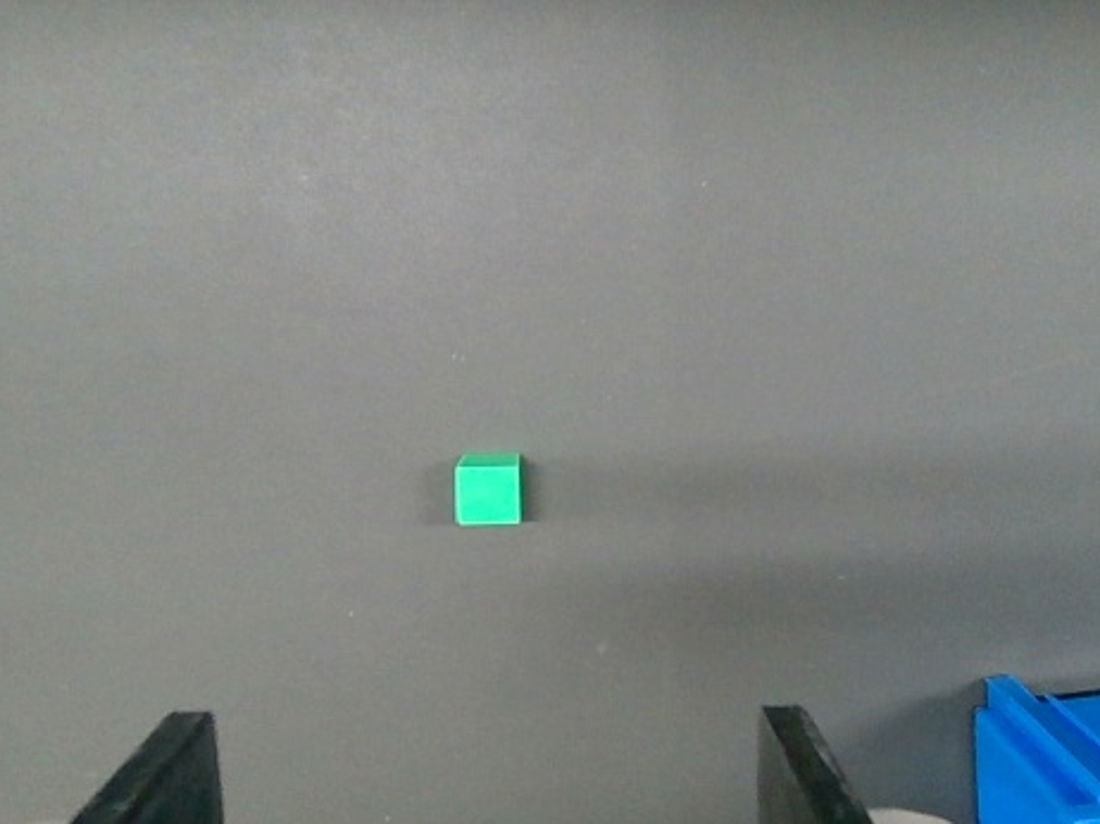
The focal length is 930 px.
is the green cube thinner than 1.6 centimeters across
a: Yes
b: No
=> b: No
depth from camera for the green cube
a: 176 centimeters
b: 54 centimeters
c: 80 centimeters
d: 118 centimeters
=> b: 54 centimeters
